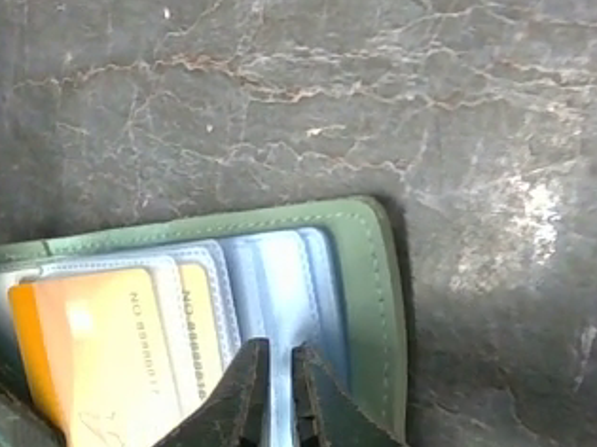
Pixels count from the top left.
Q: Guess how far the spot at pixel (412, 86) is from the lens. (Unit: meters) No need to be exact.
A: 0.14
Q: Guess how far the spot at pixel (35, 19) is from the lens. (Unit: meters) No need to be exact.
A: 0.21
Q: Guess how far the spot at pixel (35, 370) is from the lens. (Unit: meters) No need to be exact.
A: 0.19
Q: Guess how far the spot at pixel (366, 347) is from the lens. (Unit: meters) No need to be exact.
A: 0.14
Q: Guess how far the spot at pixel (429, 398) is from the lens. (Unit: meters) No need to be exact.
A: 0.14
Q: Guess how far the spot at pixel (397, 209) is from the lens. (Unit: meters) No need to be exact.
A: 0.14
